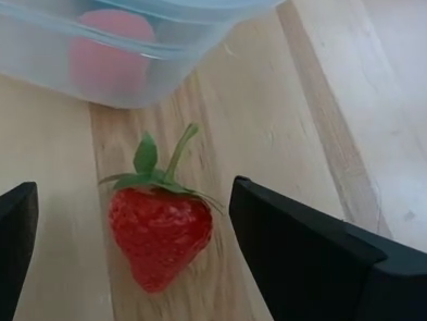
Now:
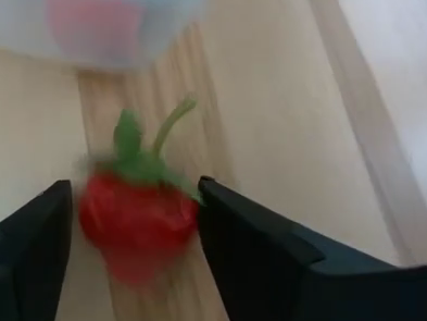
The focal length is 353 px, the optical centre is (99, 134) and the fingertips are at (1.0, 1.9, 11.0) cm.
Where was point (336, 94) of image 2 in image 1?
[315, 136]
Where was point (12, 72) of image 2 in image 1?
[33, 104]
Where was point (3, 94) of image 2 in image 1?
[24, 122]
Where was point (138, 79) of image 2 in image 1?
[143, 117]
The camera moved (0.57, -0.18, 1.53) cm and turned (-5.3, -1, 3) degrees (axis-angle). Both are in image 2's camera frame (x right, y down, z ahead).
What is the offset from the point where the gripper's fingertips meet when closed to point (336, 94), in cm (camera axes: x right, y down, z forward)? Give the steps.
Match in image 1: (315, 136)
Lens distortion: small
Corrected for the turn = (315, 136) rotated by (5.3, 1, -3) degrees = (324, 91)
Parallax in x = 324 - 336 = -12 px
Pixels from centre = 324 - 99 = 225 px
Depth = (focal length * move right - pixels from centre * move ahead) / parallax = (353 * 0.57 - 225 * 1.53) / (-12) = (201.21 - 344.25) / (-12) = -143.04 / (-12) = 11.9 cm
Right of the camera = (x - centre x) * depth / focal length = (336 - 99) * 11.9 / 353 = 8.0 cm
Down from the camera = (y - centre y) * depth / focal length = (94 - 134) * 11.9 / 353 = -1.3 cm
Offset = (right, down, depth) - fingertips = (8.0, -1.3, 11.9) - (1.0, 1.9, 11.0) = (7.0, -3.2, 0.9) cm
Would the fingertips close on that exact spot? no
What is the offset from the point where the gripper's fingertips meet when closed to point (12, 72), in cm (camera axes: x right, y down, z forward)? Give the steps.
Match in image 1: (33, 104)
Lens distortion: small
Corrected for the turn = (33, 104) rotated by (5.3, 1, -3) degrees = (36, 74)
Parallax in x = 36 - 12 = 24 px
Pixels from centre = 36 - 99 = -63 px
Depth = (focal length * move right - pixels from centre * move ahead) / parallax = (353 * 0.57 - (-63) * 1.53) / 24 = (201.21 - (-96.39)) / 24 = 297.6 / 24 = 12.4 cm
Right of the camera = (x - centre x) * depth / focal length = (12 - 99) * 12.4 / 353 = -3.1 cm
Down from the camera = (y - centre y) * depth / focal length = (72 - 134) * 12.4 / 353 = -2.2 cm
Offset = (right, down, depth) - fingertips = (-3.1, -2.2, 12.4) - (1.0, 1.9, 11.0) = (-4.1, -4.1, 1.4) cm
Would the fingertips close on that exact spot? no
